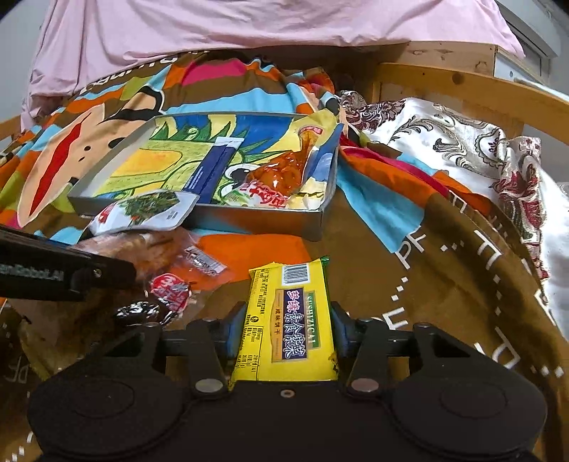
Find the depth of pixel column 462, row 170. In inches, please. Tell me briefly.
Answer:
About 9.1 inches.
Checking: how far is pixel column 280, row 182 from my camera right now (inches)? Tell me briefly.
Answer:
Depth: 10.9 inches.
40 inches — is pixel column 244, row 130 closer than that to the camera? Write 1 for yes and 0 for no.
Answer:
1
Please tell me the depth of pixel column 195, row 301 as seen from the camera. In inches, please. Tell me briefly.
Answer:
6.9 inches or so.
